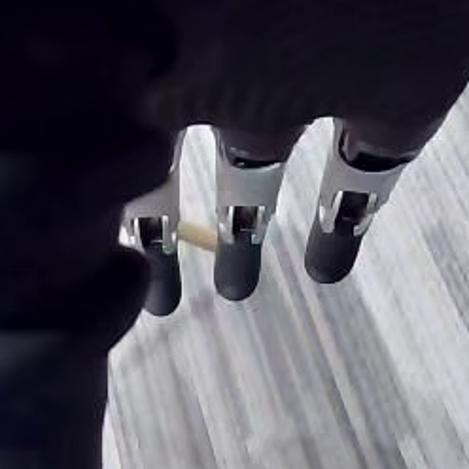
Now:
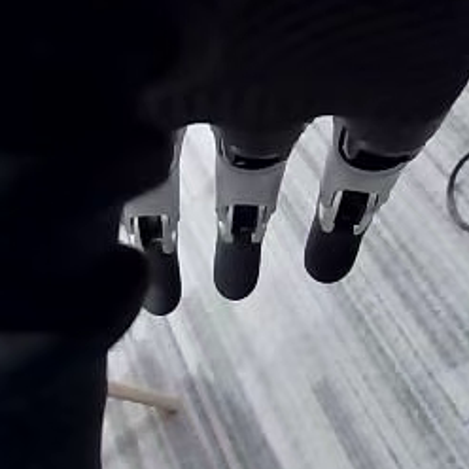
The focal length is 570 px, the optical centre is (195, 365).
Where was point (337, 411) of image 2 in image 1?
[447, 262]
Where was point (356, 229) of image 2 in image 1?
on the gripper
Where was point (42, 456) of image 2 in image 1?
on the gripper
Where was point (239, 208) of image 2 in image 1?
on the gripper
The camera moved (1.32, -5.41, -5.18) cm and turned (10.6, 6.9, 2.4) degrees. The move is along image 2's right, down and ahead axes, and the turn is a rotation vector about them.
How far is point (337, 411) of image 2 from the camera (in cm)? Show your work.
Match in image 1: (447, 262)
Lens distortion: small
With the camera's turn undone = (447, 262) rotated by (-10.6, -6.9, -2.4) degrees = (363, 362)
Disparity in y = 362 - 411 = -49 px
Pixels from centre = 362 - 365 = -3 px
Depth = (focal length * move down - pixels from centre * move ahead) / disparity = (570 * (-5.41) - (-3) * (-5.18)) / (-49) = (-3083.7 - 15.54) / (-49) = -3099.24 / (-49) = 63.2 cm
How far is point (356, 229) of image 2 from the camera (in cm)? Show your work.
Match in image 1: it moves with the camera, so can't triangulate
Depth by eye ~ 15.3 cm
